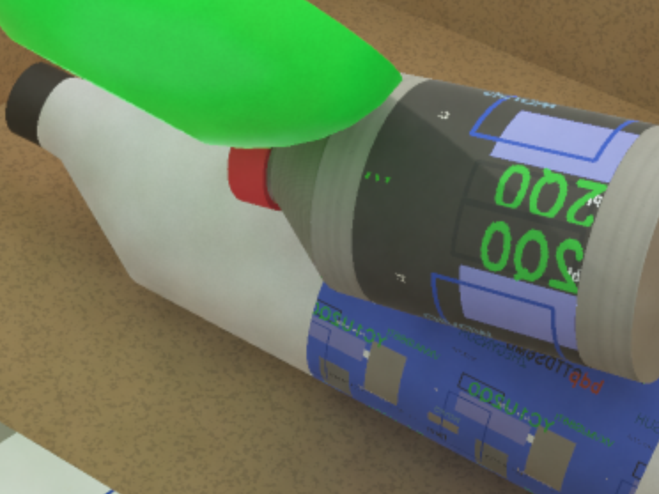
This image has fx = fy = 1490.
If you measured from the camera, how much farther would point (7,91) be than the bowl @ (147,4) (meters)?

0.311 m

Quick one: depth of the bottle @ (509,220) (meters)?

0.394 m

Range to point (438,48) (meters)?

0.721 m

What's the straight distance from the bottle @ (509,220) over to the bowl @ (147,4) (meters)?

0.115 m

